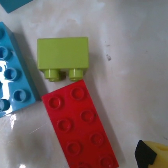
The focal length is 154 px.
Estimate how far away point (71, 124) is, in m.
0.103
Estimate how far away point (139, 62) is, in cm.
12.2
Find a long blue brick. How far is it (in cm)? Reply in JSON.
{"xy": [0, 70], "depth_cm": 10.8}
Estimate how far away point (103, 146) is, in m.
0.101
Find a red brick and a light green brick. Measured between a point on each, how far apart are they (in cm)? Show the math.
Red brick: pixel (80, 130), depth ~ 10.3 cm
Light green brick: pixel (63, 54), depth ~ 9.3 cm
Offset in the image plane ~ 5.0 cm
Depth offset = 10.3 - 9.3 = 1.0 cm
Total distance = sqrt(offset in the image plane**2 + depth offset**2) = sqrt(5.0**2 + 1.0**2) = 5.1 cm
